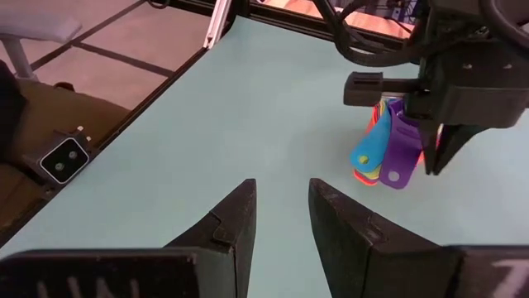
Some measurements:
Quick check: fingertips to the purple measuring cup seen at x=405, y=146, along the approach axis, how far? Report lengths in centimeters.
17.0
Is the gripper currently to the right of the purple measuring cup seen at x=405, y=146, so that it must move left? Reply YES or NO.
NO
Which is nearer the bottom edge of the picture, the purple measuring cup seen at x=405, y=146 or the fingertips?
the fingertips
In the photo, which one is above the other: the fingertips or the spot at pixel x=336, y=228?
the fingertips
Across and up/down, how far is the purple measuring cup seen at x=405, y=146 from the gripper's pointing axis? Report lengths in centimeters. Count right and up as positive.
(13.9, -4.1)
